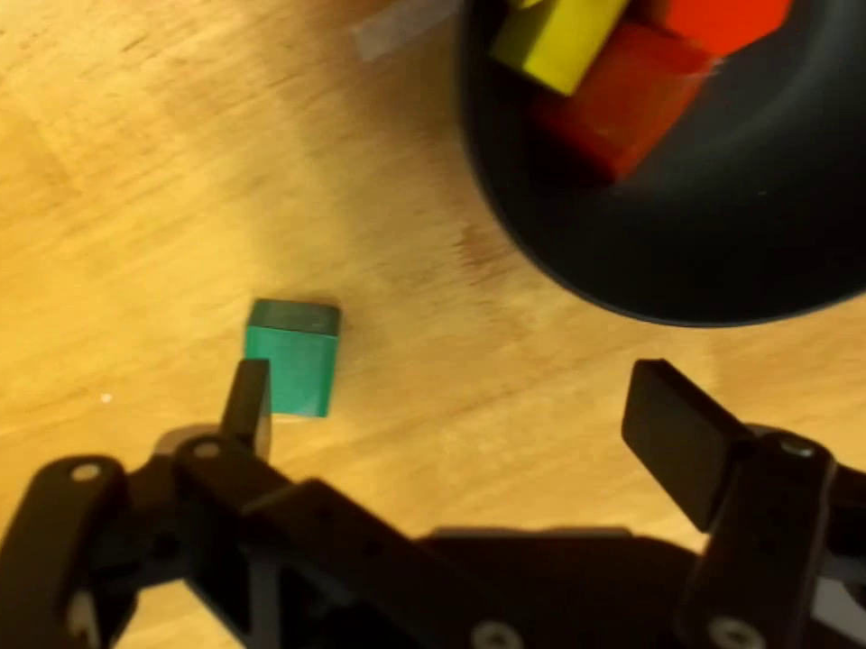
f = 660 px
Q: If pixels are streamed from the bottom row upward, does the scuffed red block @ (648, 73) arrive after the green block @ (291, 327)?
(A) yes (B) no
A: A
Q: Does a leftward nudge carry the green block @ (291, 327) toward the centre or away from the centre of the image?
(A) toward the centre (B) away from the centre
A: B
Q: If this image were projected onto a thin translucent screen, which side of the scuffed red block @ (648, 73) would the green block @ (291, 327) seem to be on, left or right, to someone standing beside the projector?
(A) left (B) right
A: A
